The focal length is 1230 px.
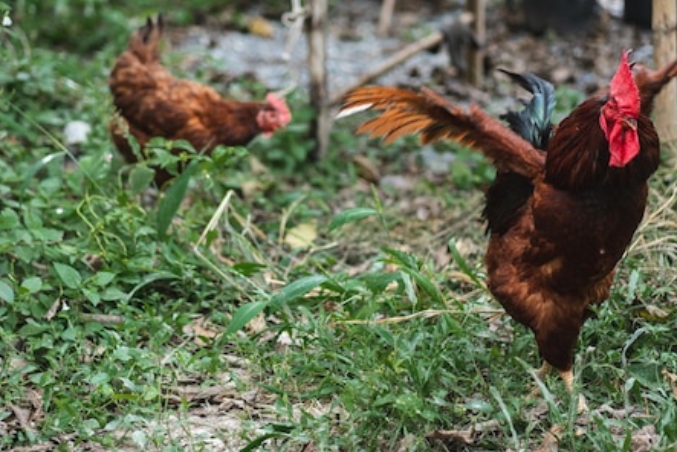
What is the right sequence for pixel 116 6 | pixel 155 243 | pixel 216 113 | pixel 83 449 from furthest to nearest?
pixel 116 6, pixel 216 113, pixel 155 243, pixel 83 449

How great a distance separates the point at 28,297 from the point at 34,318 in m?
0.07

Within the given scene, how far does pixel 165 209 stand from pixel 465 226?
1.28 metres

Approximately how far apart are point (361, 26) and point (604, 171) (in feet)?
15.8

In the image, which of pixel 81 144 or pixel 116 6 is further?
pixel 116 6

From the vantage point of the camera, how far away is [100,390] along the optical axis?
3.53 meters

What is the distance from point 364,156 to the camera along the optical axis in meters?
5.86

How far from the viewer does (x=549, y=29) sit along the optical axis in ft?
25.1

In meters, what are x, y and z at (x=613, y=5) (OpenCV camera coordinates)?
(1.86, -1.49, 8.35)

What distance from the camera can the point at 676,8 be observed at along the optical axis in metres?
4.88

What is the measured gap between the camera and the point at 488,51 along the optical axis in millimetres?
7393

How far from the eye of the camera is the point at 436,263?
183 inches

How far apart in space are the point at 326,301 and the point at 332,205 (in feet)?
4.09

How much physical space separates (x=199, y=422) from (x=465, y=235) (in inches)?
65.1

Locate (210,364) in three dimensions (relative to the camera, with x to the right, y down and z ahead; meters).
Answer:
(-0.39, 0.42, 3.74)

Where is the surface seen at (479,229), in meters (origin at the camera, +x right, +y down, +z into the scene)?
(0.55, 0.01, 4.87)

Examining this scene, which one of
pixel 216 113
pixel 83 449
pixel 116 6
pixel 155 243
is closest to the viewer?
pixel 83 449

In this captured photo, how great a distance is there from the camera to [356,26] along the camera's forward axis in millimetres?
7952

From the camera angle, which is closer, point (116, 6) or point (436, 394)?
point (436, 394)

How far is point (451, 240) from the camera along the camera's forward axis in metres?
4.17

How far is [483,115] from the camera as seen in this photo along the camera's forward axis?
3549 mm

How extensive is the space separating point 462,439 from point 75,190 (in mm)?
1987

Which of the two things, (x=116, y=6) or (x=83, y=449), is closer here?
(x=83, y=449)
